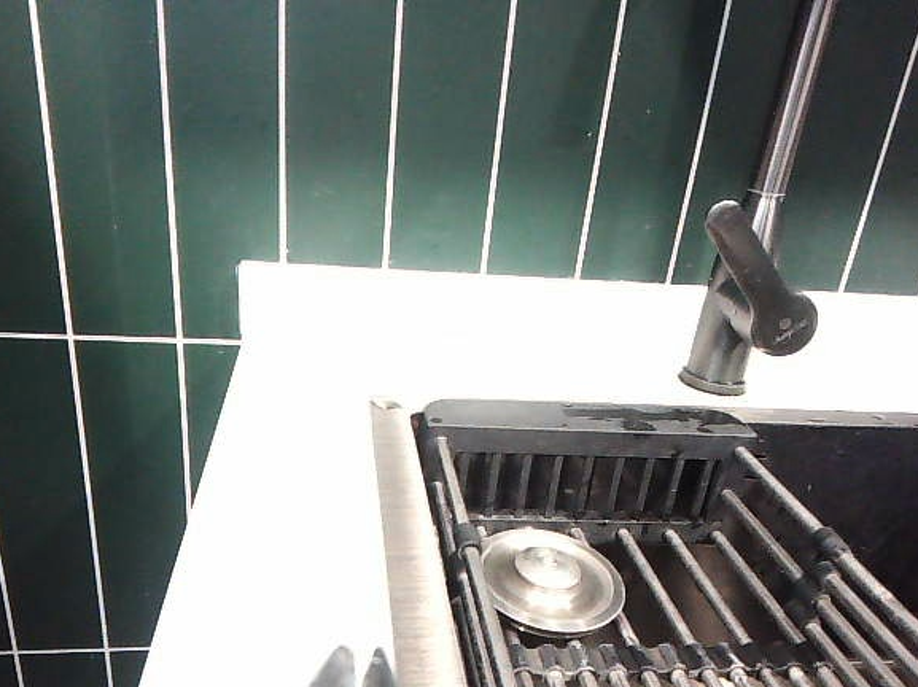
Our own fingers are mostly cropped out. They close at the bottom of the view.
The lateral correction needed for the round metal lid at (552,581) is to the right.
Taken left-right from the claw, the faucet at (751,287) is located 0.202 metres to the right.
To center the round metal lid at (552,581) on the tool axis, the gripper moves 0.074 metres to the right and 0.206 metres down.
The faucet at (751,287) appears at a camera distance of 0.443 metres.
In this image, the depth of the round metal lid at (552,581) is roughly 0.394 metres.
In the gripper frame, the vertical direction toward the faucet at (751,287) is down.
